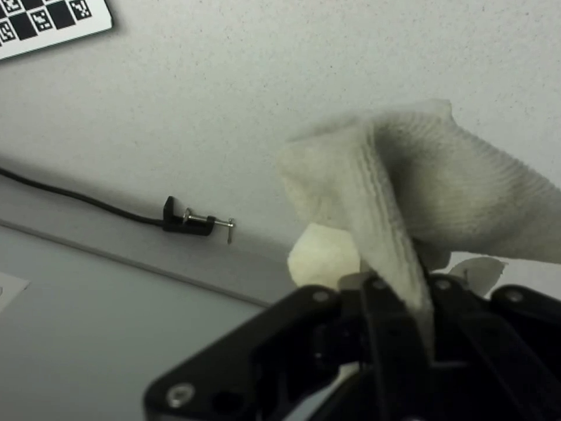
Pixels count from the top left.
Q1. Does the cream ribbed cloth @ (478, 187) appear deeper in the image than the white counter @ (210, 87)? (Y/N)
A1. N

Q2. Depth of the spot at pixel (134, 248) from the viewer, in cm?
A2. 72.3 cm

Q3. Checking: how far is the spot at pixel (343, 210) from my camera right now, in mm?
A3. 141 mm

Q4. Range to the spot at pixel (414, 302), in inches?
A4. 4.7 in

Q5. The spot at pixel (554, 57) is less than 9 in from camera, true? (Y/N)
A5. N

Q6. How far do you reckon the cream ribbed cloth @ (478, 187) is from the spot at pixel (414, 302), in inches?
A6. 1.7 in

